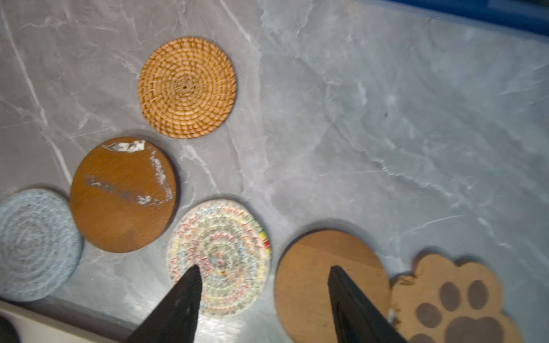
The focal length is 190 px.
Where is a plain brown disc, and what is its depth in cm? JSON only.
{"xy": [328, 248], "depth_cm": 18.6}
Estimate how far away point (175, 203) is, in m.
0.195
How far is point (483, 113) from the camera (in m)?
0.204
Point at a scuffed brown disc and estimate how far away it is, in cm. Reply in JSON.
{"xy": [123, 189], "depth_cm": 19.5}
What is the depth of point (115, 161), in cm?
19.8
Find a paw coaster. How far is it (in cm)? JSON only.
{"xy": [447, 300], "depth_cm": 18.5}
